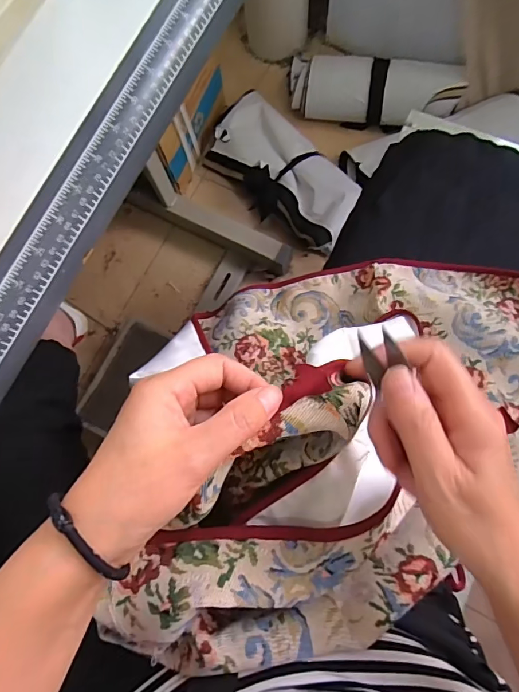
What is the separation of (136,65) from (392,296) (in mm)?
341

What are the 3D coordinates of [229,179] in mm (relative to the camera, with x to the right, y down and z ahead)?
(-71, -399, 1051)

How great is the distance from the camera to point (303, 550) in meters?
0.28

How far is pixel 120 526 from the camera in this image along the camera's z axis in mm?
192

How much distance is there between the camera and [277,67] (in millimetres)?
1098

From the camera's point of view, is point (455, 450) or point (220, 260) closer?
point (455, 450)

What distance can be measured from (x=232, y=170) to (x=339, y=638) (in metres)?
0.96

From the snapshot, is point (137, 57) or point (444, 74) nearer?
point (137, 57)

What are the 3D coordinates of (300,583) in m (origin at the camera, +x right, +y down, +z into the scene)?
(0.026, 0.150, 0.277)

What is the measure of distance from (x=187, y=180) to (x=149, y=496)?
100.3 centimetres

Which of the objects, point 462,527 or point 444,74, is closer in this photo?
point 462,527

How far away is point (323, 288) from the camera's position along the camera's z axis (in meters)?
0.54

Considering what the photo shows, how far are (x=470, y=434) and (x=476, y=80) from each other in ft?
3.45

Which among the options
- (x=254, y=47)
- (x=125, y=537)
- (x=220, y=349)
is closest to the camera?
(x=125, y=537)

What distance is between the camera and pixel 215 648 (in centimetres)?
27.5

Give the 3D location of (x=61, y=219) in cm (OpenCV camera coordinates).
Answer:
(-13.6, -8.7, 30.0)

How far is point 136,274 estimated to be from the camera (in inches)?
42.06

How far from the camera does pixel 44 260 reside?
0.30m

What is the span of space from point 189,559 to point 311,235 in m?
0.77

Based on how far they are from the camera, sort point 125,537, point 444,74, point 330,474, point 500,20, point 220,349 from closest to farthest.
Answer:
1. point 125,537
2. point 330,474
3. point 220,349
4. point 500,20
5. point 444,74

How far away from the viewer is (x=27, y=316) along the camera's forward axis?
30.1 cm

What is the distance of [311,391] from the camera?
0.24m
